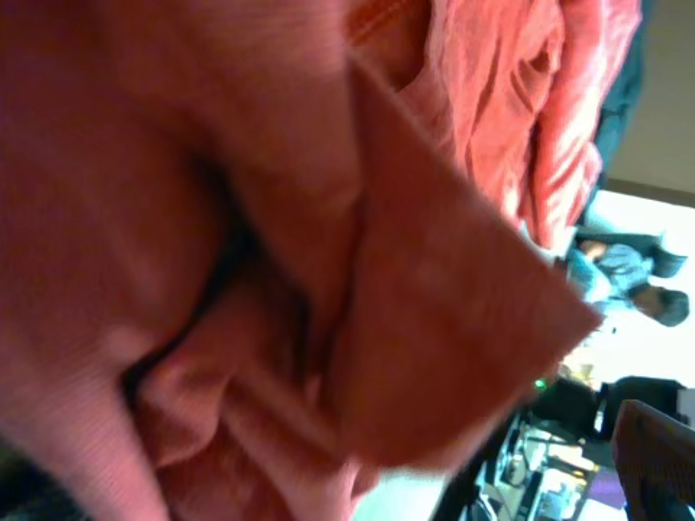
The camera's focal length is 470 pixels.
[request] Is the surface at (594, 450) nearer to the point the photo was taken from than the surface at (493, 225)?
[reply] No
[request] What's the as-the-crow-flies distance from the surface at (51, 429) to the surface at (396, 26) (millimetres)? Digits only.
[reply] 94
[request] How far do you reckon the surface at (251, 371) is from the surface at (493, 225) (millimetres)? Digits only.
[reply] 45
[request] Is the gap between the camera and the surface at (396, 26) smaller than 49 mm?
[reply] No
